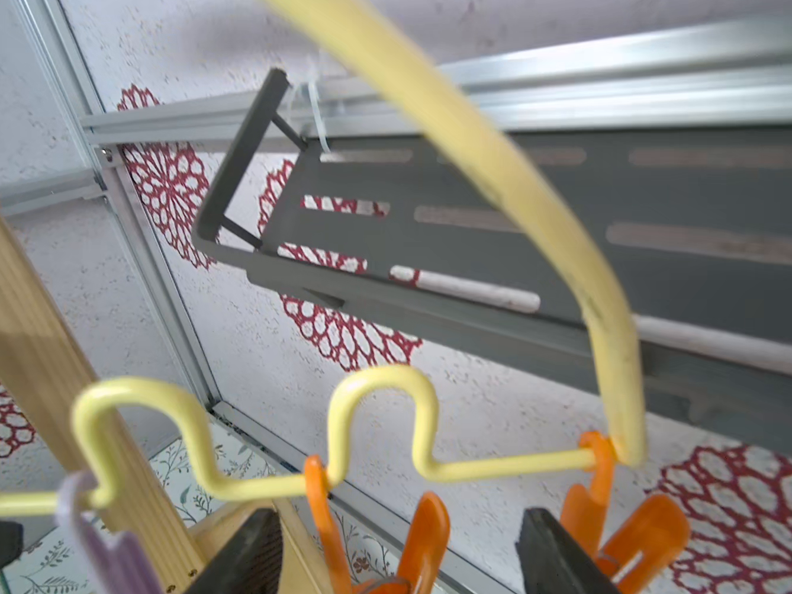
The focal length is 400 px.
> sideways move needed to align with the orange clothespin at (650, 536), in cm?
My estimate is 6.8 cm right.
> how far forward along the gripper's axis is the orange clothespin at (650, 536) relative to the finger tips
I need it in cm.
0.8 cm forward.
